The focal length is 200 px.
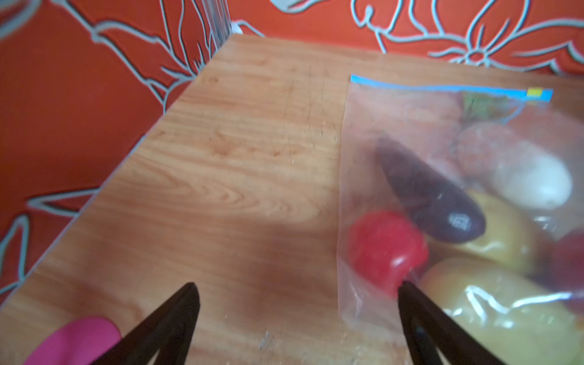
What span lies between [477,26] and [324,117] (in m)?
0.32

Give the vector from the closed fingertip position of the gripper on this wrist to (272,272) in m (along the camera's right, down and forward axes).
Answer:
(-0.021, 0.032, 0.093)

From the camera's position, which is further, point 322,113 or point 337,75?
point 337,75

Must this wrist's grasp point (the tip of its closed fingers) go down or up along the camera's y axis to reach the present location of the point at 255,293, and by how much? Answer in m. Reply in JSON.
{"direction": "down", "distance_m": 0.045}

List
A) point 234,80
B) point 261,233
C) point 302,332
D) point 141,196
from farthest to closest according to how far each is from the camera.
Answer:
1. point 234,80
2. point 141,196
3. point 261,233
4. point 302,332

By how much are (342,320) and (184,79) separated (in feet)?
1.46

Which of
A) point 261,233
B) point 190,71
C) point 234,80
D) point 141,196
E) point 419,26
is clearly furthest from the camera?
point 190,71

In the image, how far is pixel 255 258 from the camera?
19.3 cm

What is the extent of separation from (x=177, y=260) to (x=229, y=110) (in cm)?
19.8

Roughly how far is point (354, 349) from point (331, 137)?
0.21 metres

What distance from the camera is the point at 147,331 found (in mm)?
66

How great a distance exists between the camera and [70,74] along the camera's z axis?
23.0cm

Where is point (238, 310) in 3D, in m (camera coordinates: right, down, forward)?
(-0.049, 0.106, 0.171)

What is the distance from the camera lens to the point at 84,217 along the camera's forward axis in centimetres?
21.5

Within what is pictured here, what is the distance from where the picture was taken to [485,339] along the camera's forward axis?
5.11 inches

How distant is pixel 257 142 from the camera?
26.9 cm

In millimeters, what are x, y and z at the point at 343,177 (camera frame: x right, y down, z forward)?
(55, 2, 240)

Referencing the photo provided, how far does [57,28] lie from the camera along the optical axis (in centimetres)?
21.3

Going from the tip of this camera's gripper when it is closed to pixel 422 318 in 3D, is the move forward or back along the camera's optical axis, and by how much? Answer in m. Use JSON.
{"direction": "back", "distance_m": 0.017}

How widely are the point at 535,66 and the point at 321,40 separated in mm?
394

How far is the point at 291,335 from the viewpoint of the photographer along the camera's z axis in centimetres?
16.2

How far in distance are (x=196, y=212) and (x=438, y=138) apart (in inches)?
12.22

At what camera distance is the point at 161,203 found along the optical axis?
0.731 ft

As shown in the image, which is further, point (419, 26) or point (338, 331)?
point (419, 26)

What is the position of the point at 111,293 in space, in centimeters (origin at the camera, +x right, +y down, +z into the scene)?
(-16.1, 9.6, 17.7)

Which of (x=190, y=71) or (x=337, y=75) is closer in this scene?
(x=337, y=75)

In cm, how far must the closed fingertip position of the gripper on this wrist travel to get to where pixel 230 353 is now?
11.1
